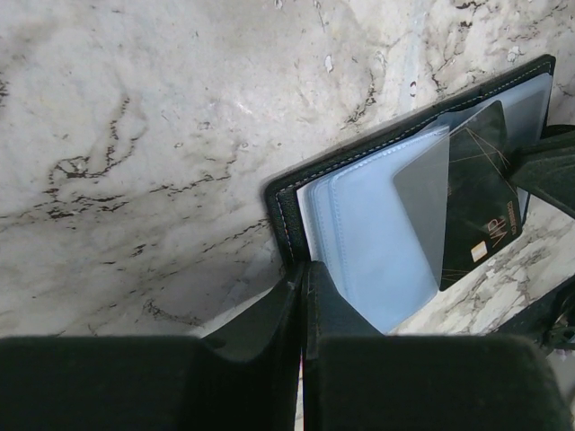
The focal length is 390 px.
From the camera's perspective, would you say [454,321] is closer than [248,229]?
No

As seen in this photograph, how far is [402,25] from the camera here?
127mm

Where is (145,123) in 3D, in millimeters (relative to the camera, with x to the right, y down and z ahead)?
(-36, -23, 102)

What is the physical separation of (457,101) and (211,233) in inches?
4.34

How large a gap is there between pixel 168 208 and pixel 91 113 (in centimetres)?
3.2

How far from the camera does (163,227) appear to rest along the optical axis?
11.8 centimetres

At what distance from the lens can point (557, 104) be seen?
199mm

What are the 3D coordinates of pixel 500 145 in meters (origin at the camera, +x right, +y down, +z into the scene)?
(0.095, -0.031, 0.165)

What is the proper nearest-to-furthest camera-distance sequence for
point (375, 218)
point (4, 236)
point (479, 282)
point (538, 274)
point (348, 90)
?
point (4, 236) → point (348, 90) → point (375, 218) → point (479, 282) → point (538, 274)

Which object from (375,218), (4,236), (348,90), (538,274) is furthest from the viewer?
(538,274)

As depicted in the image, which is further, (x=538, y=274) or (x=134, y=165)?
(x=538, y=274)

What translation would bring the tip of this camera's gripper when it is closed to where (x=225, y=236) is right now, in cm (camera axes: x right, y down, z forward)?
(-2.7, -1.3, -1.9)

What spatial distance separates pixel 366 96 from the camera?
0.436 ft

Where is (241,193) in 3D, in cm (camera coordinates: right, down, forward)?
(-1.4, -0.7, 12.5)

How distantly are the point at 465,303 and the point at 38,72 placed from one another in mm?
254

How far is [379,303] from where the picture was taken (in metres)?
0.172

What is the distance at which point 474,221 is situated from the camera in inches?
6.95

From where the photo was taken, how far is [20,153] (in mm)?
92

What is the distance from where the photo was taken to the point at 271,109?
118 mm

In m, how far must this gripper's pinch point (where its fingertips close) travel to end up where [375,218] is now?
0.034

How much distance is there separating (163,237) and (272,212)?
36 millimetres

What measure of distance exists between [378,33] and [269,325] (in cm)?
9.8

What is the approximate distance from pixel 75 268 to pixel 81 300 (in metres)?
0.011

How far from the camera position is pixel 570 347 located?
37.4 centimetres

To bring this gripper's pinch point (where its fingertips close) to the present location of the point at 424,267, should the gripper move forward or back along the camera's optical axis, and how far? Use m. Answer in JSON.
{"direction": "forward", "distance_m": 0.026}

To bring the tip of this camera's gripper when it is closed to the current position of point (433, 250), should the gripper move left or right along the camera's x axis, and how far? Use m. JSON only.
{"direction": "right", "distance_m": 0.060}
